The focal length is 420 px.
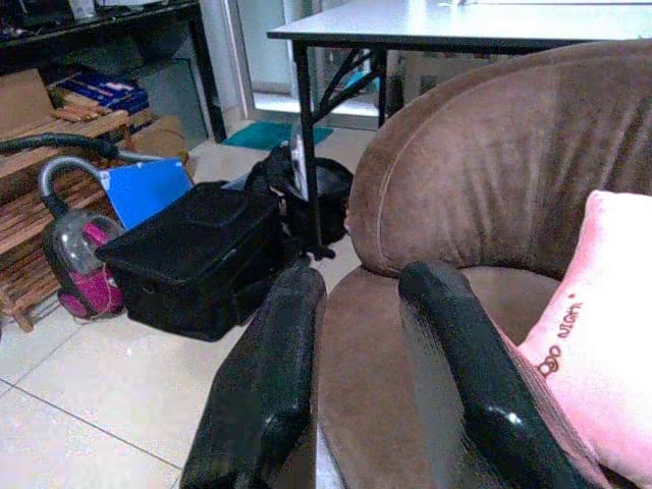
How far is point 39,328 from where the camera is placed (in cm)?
124.1

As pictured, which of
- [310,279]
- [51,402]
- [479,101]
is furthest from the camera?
[51,402]

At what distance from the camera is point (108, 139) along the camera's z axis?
138.8 centimetres

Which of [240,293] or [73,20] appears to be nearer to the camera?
[240,293]

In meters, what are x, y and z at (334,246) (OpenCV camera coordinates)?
(0.023, 0.003, 1.449)

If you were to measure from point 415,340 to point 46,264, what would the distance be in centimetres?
151.5

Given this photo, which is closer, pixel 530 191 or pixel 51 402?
pixel 530 191

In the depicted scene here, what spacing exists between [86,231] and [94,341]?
317mm

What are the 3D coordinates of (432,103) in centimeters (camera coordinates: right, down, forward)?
(17.4, -23.6, 68.4)

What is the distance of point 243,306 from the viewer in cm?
115.3

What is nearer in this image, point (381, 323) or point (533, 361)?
point (533, 361)

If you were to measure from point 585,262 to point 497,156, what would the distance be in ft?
0.724

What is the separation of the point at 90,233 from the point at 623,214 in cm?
122.5

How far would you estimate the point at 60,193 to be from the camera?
50.66 inches

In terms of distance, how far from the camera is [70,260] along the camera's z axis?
112.5cm

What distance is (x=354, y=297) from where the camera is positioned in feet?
2.357

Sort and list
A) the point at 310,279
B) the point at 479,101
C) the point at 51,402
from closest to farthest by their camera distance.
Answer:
the point at 310,279 → the point at 479,101 → the point at 51,402

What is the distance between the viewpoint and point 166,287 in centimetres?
104.2

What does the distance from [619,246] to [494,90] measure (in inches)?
12.05

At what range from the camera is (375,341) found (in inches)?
24.35

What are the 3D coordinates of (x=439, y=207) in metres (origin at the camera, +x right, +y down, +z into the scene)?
(0.185, -0.063, 0.684)

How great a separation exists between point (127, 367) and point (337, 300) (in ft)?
2.304

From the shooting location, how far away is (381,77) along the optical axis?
1.468 metres
